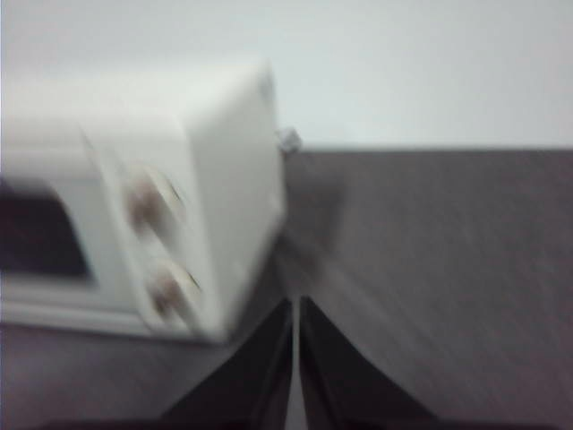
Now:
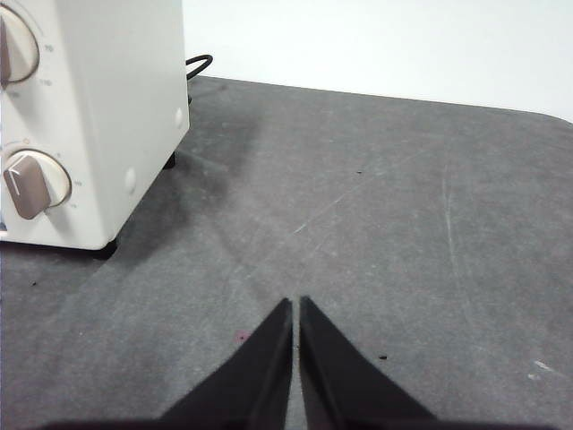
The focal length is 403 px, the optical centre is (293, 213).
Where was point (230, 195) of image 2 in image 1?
[324, 272]
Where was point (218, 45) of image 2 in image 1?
[303, 124]
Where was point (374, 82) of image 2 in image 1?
[457, 139]
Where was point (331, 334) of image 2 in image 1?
on the gripper
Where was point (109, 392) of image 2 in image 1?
out of view
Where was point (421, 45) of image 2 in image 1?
[502, 99]
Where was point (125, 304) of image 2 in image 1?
hidden
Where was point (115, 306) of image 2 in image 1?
hidden
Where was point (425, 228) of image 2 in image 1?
[523, 299]
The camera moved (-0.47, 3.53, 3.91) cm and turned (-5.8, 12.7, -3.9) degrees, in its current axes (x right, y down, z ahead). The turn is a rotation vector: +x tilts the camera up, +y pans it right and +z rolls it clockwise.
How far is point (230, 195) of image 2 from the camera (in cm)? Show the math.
Match in image 1: (324, 272)
Lens distortion: small
With the camera's turn undone = (324, 272) rotated by (5.8, -12.7, 3.9) degrees = (232, 230)
Disparity in y = 230 - 195 = 35 px
Pixels from centre = 230 - 213 = 17 px
Depth = (focal length * move down - pixels from centre * move ahead) / disparity = (403 * 3.53 - 17 * 3.91) / 35 = (1422.59 - 66.47) / 35 = 1356.12 / 35 = 38.7 cm
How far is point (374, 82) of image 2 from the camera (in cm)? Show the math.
Match in image 1: (457, 139)
Lens distortion: small
With the camera's turn undone = (457, 139) rotated by (5.8, -12.7, 3.9) degrees = (368, 110)
Disparity in y = 110 - 82 = 28 px
Pixels from centre = 110 - 213 = -103 px
Depth = (focal length * move down - pixels from centre * move ahead) / disparity = (403 * 3.53 - (-103) * 3.91) / 28 = (1422.59 - (-402.73)) / 28 = 1825.32 / 28 = 65.2 cm
